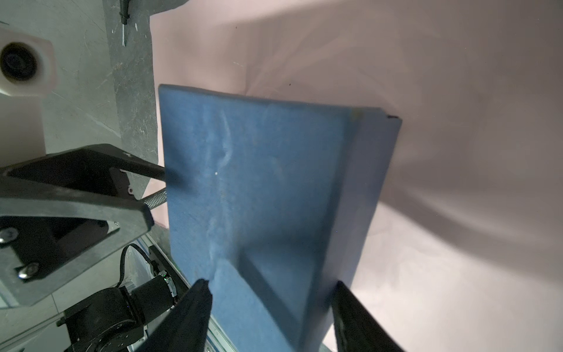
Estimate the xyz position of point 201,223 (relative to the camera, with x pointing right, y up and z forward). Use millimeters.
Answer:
(-43, -28, 124)

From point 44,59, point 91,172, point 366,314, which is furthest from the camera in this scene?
point 91,172

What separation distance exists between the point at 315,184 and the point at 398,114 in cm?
7.9

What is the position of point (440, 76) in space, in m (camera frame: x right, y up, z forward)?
(0.084, 0.046, 0.097)

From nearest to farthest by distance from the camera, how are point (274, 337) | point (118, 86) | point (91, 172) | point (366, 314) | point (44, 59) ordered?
1. point (366, 314)
2. point (274, 337)
3. point (44, 59)
4. point (91, 172)
5. point (118, 86)

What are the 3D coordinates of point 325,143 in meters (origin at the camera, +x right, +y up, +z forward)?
(0.018, 0.010, 0.063)

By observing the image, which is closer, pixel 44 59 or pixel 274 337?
pixel 274 337

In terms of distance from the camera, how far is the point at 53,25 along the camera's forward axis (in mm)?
379

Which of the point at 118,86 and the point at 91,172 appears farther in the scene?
the point at 118,86

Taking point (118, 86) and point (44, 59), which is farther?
point (118, 86)

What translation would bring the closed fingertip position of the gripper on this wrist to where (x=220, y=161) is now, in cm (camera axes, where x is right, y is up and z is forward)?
(-2.4, 5.7, 0.5)

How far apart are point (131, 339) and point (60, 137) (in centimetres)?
42.4

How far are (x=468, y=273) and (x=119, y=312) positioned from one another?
0.426 meters

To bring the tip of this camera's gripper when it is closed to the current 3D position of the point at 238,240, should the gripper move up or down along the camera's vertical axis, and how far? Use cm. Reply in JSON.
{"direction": "up", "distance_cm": 1.9}

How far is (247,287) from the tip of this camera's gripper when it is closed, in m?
0.013

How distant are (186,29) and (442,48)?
232 mm

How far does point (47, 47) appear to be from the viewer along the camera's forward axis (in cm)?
12.3

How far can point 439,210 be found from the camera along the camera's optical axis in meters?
0.107

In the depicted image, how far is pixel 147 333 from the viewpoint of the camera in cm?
34.4

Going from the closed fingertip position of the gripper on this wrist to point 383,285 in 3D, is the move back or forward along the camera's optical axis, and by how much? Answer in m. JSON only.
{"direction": "forward", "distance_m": 0.041}

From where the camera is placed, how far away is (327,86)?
132 millimetres

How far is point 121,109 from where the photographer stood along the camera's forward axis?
1.332 ft

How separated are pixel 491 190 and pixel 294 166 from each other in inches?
3.92

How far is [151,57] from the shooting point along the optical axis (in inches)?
11.13

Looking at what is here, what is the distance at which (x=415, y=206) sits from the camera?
0.114 m

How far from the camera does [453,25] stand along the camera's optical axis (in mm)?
91

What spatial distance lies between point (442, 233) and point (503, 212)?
1.01 inches
